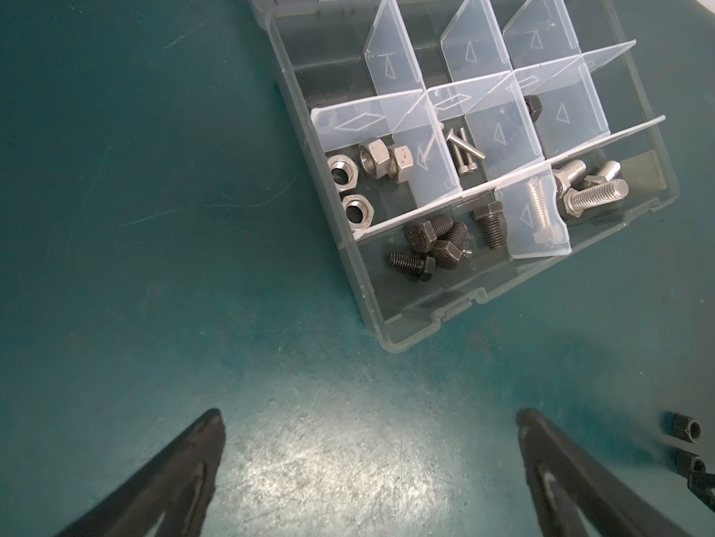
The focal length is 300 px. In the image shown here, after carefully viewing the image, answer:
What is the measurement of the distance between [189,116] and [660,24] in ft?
1.713

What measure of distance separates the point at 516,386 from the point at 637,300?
0.164 metres

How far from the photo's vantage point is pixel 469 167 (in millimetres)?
237

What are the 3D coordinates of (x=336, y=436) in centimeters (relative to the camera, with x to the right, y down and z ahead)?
(-1.3, 10.3, 20.3)

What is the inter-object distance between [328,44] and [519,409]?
29.5 cm

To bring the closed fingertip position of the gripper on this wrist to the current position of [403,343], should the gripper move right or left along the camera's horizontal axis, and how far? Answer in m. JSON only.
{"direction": "right", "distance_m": 0.023}

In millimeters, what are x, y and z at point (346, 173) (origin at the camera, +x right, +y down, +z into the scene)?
(-7, -63, 213)

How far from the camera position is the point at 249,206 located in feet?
0.658

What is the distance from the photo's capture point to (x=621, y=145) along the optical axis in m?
0.268

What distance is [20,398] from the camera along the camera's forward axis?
164 millimetres

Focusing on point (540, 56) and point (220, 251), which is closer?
point (220, 251)

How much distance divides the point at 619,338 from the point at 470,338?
16.3 centimetres

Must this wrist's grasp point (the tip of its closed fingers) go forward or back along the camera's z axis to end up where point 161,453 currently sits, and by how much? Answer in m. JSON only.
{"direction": "back", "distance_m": 0.018}

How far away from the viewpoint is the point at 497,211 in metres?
0.230

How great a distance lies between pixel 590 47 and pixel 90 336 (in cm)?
43.9

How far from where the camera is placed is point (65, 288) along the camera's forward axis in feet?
0.566

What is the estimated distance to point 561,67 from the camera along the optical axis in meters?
0.216

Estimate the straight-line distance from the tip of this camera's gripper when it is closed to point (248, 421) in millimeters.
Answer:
124

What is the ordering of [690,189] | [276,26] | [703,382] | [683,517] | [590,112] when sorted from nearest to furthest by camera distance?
1. [276,26]
2. [590,112]
3. [683,517]
4. [703,382]
5. [690,189]

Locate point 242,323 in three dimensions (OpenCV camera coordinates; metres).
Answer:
(-0.072, 0.032, 0.194)

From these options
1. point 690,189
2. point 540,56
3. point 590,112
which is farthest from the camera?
point 690,189

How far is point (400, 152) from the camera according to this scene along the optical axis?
20.5cm

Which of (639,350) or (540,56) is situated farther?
(639,350)

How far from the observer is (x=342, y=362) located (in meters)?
0.208

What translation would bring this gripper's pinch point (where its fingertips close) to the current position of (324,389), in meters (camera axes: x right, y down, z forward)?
(-0.025, 0.026, 0.108)

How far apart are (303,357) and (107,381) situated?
107 millimetres

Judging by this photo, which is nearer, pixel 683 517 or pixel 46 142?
pixel 46 142
